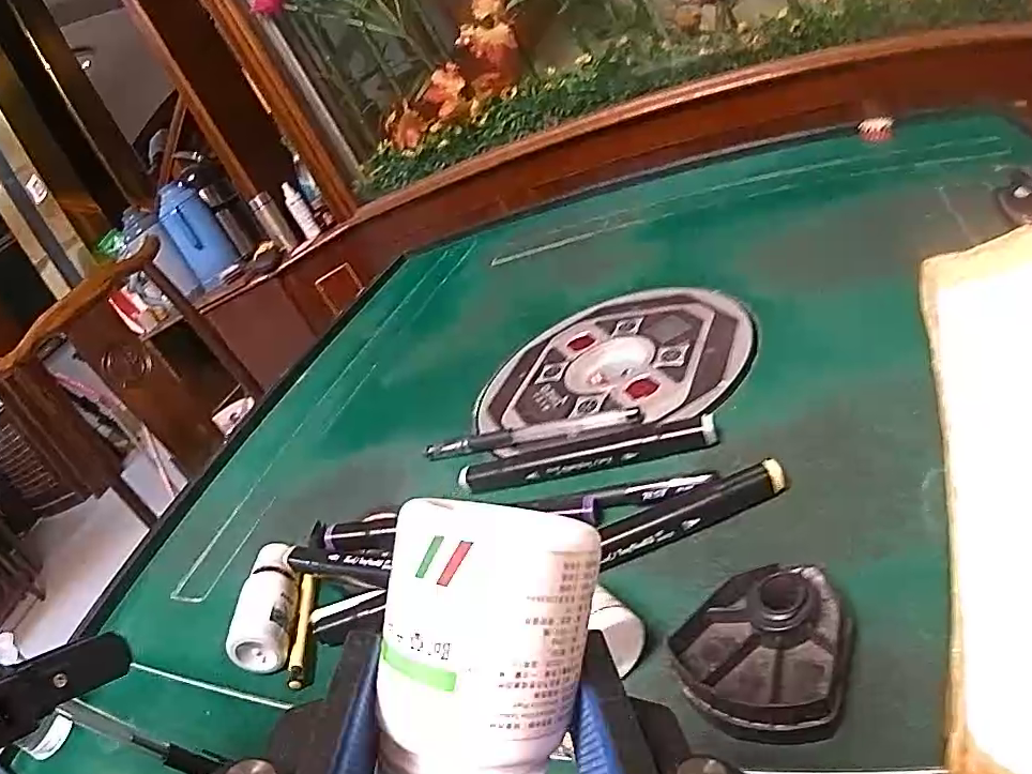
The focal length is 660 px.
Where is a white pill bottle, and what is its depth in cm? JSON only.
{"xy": [483, 665], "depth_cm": 9.7}
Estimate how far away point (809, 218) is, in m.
0.454
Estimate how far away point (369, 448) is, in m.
0.494
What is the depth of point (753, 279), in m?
0.423
